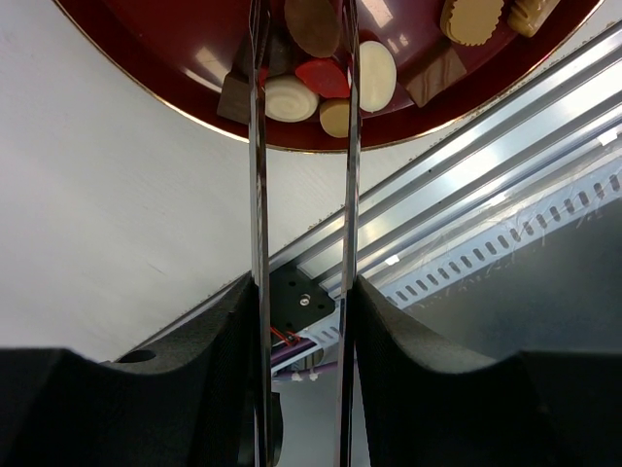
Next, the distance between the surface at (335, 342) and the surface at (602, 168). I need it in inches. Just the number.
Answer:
11.0
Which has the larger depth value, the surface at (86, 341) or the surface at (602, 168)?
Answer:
surface at (86, 341)
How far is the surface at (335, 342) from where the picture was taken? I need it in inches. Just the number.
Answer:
15.9
